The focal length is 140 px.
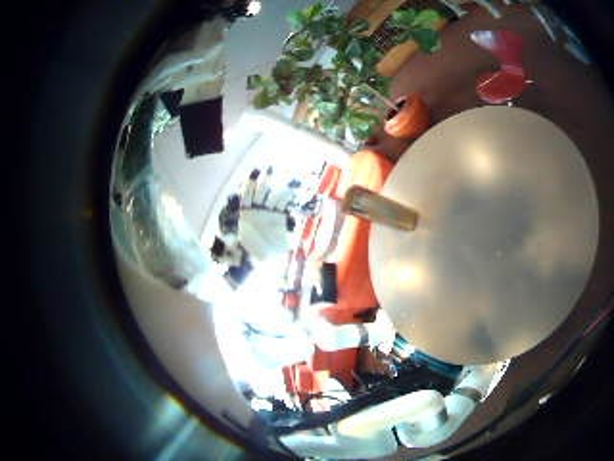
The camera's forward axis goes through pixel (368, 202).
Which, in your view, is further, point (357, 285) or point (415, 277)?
point (357, 285)

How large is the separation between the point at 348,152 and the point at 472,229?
3315 mm

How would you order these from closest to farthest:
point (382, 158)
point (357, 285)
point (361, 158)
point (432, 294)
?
point (432, 294)
point (357, 285)
point (382, 158)
point (361, 158)

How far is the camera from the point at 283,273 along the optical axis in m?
4.152

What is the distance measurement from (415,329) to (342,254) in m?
0.983

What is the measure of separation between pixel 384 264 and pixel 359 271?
0.684m

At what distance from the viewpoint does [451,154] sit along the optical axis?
49.2 centimetres

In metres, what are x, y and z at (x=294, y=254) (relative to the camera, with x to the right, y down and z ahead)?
(-2.481, 1.719, 4.310)

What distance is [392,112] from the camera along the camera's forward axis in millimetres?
1855

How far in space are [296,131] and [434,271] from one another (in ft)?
11.132

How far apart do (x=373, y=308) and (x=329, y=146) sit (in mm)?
3128

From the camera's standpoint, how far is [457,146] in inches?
18.77

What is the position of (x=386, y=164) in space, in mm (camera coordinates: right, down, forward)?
(245, -533, 1935)

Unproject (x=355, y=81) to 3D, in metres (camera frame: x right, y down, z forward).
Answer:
(-0.146, -1.362, 1.308)

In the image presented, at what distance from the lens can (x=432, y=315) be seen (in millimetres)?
339

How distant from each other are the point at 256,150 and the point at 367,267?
381.4 cm

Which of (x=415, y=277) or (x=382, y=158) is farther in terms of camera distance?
(x=382, y=158)

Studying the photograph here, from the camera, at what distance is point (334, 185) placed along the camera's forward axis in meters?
3.311

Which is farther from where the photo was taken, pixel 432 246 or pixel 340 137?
pixel 340 137

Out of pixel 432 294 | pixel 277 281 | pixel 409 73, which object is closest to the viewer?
pixel 432 294

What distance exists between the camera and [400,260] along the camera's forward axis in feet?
1.775

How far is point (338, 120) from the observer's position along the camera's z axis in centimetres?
95.8

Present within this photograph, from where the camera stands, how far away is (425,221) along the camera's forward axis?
510 millimetres
